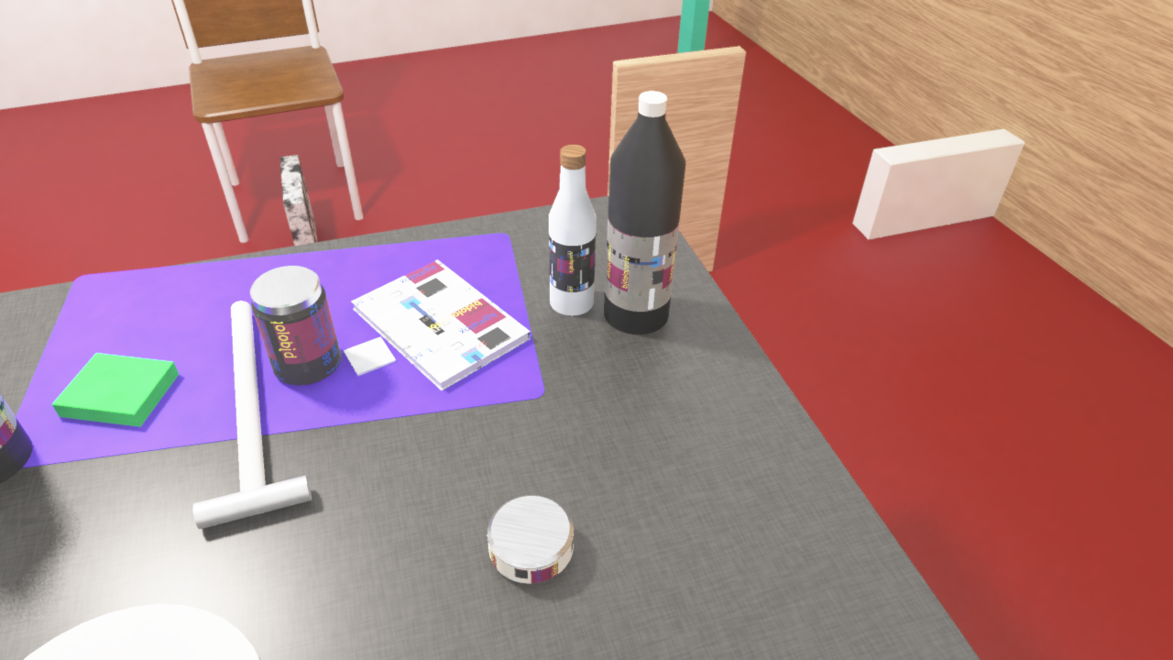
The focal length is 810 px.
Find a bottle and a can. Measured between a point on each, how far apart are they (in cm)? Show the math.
Bottle: at (643, 221), depth ≈ 94.4 cm
Can: at (531, 539), depth ≈ 78.5 cm
Difference in the image plane ≈ 35.1 cm
Depth difference = 94.4 - 78.5 = 15.9 cm
Straight-line distance = √(difference in the image plane² + depth difference²) = √(35.1² + 15.9²) = 38.5 cm
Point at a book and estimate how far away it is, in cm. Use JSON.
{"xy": [441, 324], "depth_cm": 104.8}
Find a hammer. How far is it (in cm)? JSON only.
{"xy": [248, 442], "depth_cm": 88.0}
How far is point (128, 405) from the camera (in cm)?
92.2
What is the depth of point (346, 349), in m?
1.024
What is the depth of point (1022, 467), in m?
2.042
